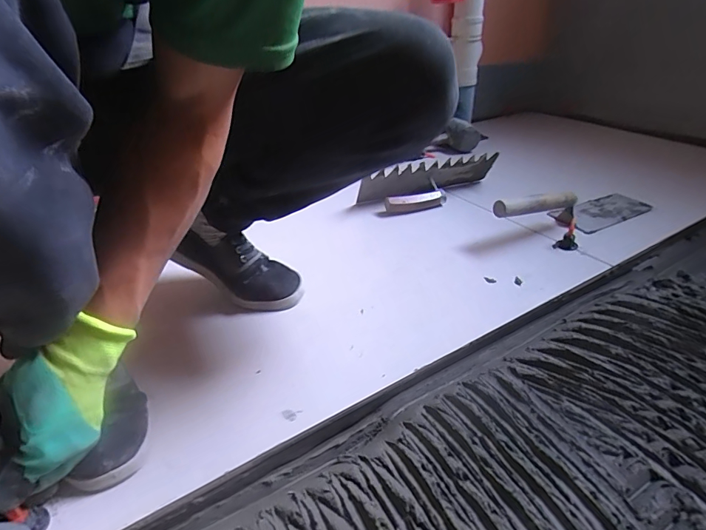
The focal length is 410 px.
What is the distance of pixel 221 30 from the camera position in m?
0.260

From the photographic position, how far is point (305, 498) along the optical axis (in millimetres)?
381

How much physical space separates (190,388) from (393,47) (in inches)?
16.49

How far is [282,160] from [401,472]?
1.101ft

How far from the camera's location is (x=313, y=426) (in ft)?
1.416

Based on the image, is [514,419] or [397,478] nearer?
[397,478]

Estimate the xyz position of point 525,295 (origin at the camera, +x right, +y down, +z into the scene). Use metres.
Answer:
(0.254, 0.045, 0.605)

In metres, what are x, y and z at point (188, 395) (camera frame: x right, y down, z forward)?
(-0.188, 0.149, 0.472)

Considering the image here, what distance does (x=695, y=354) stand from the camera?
0.502m

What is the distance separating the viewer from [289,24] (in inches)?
11.23

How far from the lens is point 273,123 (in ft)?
1.373

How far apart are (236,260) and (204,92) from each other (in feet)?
1.008

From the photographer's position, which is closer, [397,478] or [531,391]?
[397,478]

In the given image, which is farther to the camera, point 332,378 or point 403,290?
point 403,290

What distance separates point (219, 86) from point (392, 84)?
15.0 cm

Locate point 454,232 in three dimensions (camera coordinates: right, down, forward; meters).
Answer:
(0.191, -0.062, 0.778)

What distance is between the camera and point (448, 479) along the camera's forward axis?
393 millimetres

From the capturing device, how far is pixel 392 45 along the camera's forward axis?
1.156 feet

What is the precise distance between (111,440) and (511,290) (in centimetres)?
53.5

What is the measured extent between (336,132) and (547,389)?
37.0 cm

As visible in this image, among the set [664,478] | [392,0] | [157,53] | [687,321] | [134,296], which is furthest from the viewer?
[392,0]

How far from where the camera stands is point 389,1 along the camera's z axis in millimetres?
992

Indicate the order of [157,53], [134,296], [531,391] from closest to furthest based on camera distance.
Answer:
[157,53] < [134,296] < [531,391]
